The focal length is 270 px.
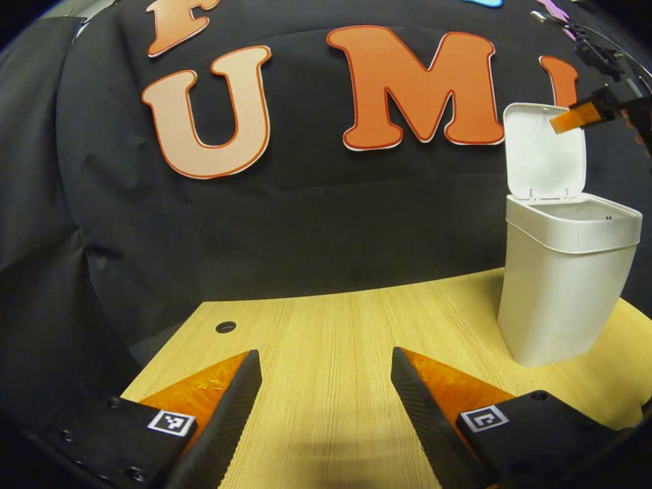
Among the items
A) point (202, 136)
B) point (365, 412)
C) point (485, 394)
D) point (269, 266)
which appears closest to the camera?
point (485, 394)

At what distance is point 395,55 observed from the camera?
0.21m

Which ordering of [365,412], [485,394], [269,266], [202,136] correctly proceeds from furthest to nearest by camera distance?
[269,266]
[202,136]
[365,412]
[485,394]

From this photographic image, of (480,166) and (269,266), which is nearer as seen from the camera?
(480,166)

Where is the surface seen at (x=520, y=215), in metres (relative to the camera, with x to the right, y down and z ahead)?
(0.167, -0.027, 0.183)

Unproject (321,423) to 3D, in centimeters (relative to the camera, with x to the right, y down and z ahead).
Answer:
(-0.4, 19.2, 19.9)

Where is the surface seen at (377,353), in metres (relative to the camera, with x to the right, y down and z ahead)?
(0.060, 0.142, 0.279)

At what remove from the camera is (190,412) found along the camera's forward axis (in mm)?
72

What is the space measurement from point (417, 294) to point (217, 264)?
0.935 ft

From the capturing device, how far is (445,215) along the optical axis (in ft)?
1.01

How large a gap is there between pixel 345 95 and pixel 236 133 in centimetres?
12.6

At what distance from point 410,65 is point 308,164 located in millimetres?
174

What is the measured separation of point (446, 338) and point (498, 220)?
188 millimetres

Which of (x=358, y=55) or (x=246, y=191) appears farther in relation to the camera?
(x=246, y=191)

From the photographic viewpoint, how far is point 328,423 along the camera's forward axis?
19.8 cm

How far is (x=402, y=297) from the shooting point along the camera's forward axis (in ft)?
1.17

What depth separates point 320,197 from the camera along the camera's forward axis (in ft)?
0.99

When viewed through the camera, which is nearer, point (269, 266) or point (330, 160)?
point (330, 160)

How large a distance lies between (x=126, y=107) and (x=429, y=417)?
446 millimetres

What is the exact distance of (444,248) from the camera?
0.33m

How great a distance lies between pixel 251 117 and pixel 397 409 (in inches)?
14.47

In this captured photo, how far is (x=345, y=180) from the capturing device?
29.1 cm

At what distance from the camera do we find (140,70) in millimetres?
217
